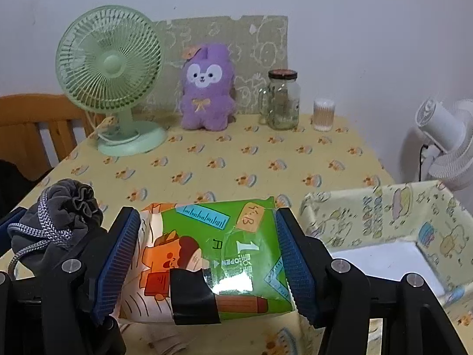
Horizontal direction for moving the green fan to the purple plush? (left/right)
A: right
B: left
Answer: A
Is the 0.061 m finger gap wide enough to fit the purple plush?
A: No
B: Yes
Answer: A
